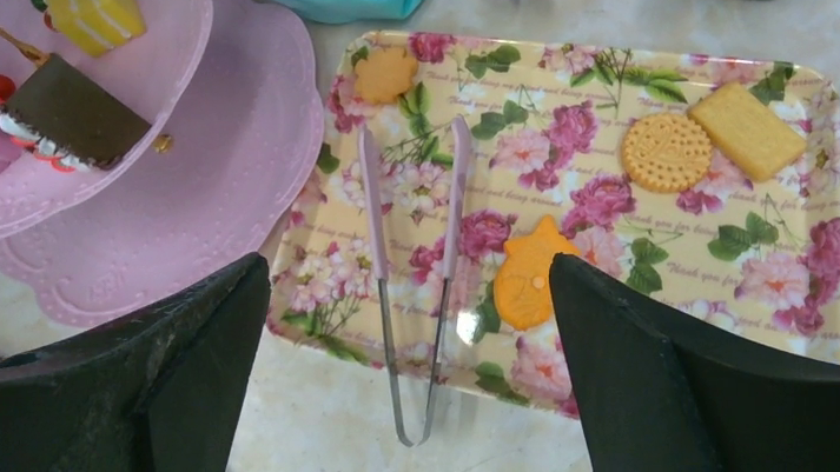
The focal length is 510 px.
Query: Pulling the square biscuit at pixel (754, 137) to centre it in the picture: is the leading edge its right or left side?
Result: Left.
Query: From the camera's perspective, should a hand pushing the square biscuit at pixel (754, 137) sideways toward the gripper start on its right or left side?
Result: Right.
